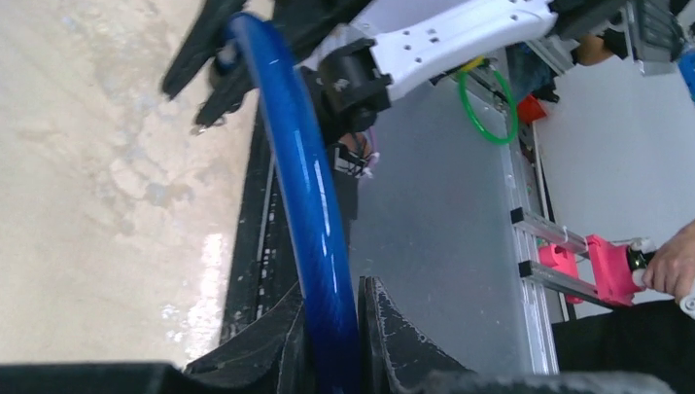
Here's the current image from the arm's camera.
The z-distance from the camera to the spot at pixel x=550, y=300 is 0.83 meters.
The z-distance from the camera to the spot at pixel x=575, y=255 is 0.97 meters.
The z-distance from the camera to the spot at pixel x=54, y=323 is 0.34 meters.
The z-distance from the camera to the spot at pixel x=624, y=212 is 2.30 meters.
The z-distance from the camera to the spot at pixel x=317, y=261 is 0.10 meters.
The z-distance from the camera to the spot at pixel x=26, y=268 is 0.34 meters.
